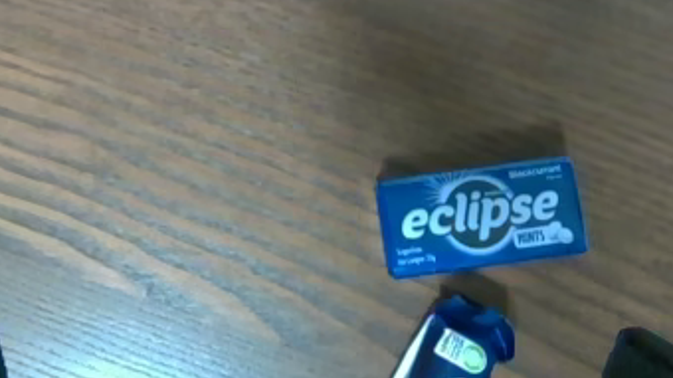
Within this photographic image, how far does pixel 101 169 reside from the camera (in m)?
0.269

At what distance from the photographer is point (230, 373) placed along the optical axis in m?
0.266

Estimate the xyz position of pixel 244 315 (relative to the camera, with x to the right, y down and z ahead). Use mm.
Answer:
(-38, 52, 268)

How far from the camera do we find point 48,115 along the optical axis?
10.59 inches

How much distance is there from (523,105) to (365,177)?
0.076 metres

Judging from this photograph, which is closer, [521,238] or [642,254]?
[521,238]

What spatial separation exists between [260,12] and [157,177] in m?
0.085

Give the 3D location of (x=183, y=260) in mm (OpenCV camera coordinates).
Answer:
(-64, 29, 268)

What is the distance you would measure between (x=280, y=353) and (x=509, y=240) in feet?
0.336

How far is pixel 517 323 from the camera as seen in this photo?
275mm

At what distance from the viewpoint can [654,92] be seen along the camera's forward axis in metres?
0.285

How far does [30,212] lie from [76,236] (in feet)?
0.073

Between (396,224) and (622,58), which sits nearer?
(396,224)

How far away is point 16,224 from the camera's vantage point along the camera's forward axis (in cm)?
26.5

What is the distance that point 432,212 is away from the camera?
253mm

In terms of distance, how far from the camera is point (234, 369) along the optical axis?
267 millimetres

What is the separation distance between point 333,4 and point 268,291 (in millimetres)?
127

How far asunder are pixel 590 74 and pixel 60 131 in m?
0.232

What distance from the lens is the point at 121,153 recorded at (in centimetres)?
27.0

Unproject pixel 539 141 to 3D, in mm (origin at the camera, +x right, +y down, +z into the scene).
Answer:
(87, -21, 281)

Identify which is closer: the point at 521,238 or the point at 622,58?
the point at 521,238
